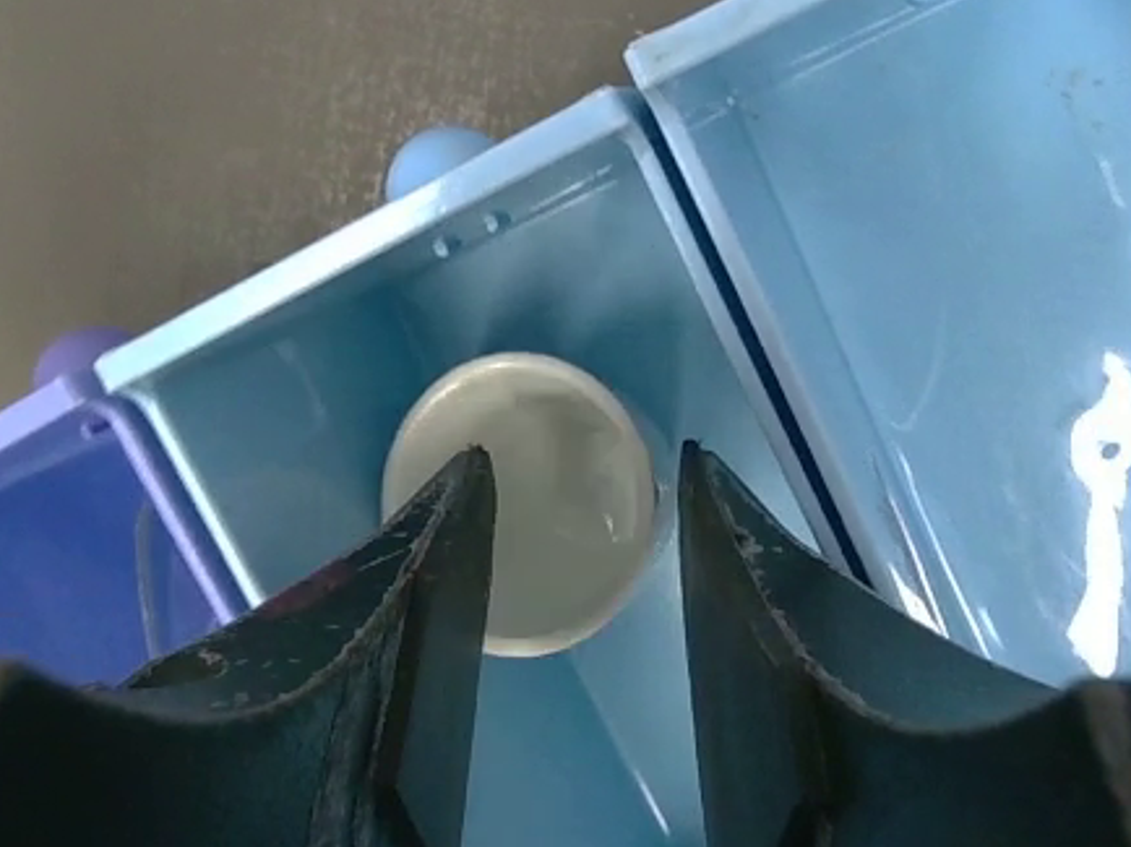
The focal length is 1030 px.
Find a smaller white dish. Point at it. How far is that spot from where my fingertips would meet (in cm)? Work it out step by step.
Where the fingertips would meet: pixel (586, 473), depth ≈ 14.9 cm
Smaller white dish: pixel (569, 454), depth ≈ 15.3 cm
Ahead = object depth − fingertip depth = 15.3 − 14.9 = 0.4 cm
Right of the fingertips ≈ -0.3 cm
Down from the fingertips ≈ -0.2 cm
Distance = √(ahead² + right² + down²) = √(0.4² + (-0.3)² + (-0.2)²) = 0.5 cm
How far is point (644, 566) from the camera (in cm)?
15.2
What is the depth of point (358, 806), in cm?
6.8
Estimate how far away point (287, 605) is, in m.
0.089
